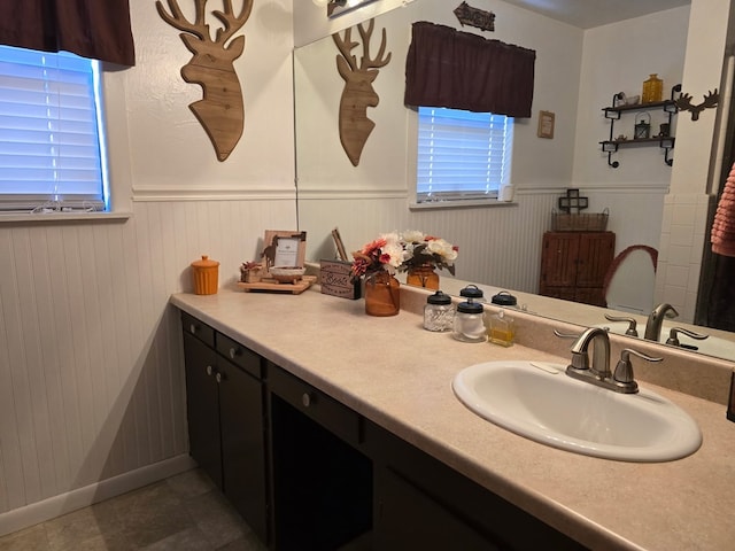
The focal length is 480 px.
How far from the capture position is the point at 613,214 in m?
1.29

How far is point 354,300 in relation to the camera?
6.60ft

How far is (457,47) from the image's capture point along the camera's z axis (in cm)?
177

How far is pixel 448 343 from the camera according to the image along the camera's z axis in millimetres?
1438

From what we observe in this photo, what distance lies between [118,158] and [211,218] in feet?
1.43

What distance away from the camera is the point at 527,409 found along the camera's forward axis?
1200 millimetres

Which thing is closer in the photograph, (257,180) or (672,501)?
(672,501)

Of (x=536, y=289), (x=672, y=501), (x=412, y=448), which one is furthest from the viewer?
(x=536, y=289)

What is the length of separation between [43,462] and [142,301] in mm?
707

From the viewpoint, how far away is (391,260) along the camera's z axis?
171 cm

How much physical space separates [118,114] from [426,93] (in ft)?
3.96

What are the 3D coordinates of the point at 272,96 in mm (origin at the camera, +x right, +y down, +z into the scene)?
(-447, -842, 2264)

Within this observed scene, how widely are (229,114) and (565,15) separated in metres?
1.39

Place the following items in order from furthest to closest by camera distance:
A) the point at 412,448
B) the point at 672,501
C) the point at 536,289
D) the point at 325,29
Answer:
the point at 325,29
the point at 536,289
the point at 412,448
the point at 672,501

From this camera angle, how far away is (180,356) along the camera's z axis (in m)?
2.15

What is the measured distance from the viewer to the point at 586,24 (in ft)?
4.38

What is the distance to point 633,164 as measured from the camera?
124 centimetres

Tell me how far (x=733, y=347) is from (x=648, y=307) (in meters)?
0.21

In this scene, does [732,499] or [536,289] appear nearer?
[732,499]

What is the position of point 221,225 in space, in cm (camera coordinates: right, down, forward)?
(-66, -23, 217)

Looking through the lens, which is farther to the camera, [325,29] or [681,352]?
[325,29]

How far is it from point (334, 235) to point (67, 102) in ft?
4.01

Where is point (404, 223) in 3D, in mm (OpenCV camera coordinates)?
(159, -222, 2043)
